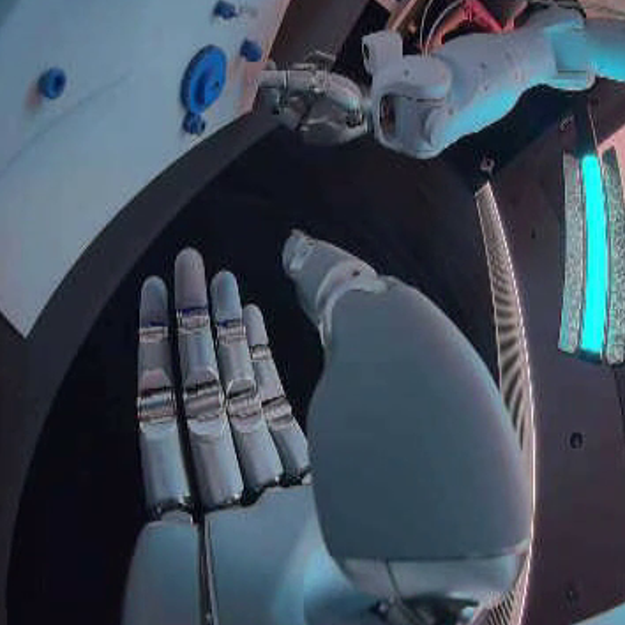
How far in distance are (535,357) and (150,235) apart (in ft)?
6.059

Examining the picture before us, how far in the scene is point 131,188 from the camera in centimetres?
19.0

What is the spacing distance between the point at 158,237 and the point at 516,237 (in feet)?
8.289

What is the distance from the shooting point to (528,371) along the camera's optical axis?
109.1cm

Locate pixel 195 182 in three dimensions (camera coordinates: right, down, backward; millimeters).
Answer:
(-182, -164, -330)

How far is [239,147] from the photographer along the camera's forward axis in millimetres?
409

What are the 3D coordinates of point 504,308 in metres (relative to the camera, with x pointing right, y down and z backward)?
(1.461, -0.064, -1.468)

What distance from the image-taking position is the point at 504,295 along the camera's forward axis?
1.519m

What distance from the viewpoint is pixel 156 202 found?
25.7 cm

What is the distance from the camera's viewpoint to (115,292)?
24.6cm

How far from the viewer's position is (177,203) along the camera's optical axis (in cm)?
31.1

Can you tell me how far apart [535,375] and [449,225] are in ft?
3.330

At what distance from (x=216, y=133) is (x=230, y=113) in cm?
3.2

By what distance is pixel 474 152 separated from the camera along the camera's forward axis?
234.8 cm

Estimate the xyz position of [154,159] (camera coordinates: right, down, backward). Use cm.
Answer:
(-16.5, -13.2, -20.3)

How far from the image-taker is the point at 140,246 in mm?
265
